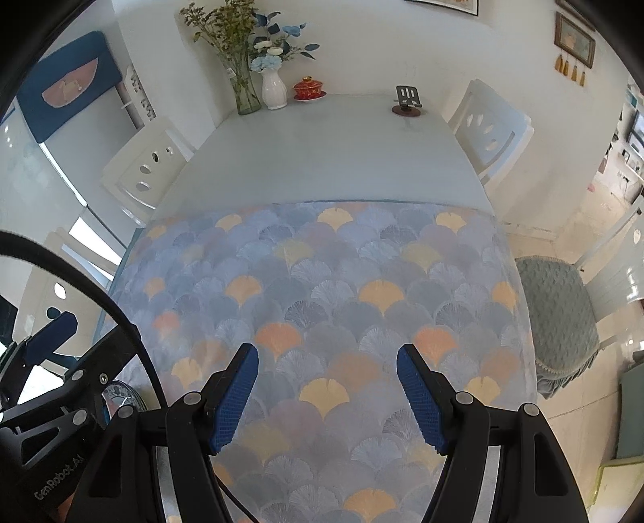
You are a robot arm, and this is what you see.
Tell me the distance from the viewpoint to the tablecloth seen at (322, 273). -> 34.6 cm
Tell me if the surface at (464, 273) is beyond 20 cm from the camera. Return a boolean. -> true
Is the surface at (482, 104) at less than 19 cm from the camera? Return a boolean. -> false
Can you tell how far the surface at (190, 97) is from the camera? -> 58.7 cm
Can you tell how far the surface at (501, 342) is from the camera? -> 26.2 cm
How far from the camera would you say the surface at (434, 213) is? -> 37.6 cm
quick q: the surface at (383, 191) under 94 cm from the cam? Return a boolean. -> true
From the camera, how far is the surface at (339, 114)? -> 62.5 cm
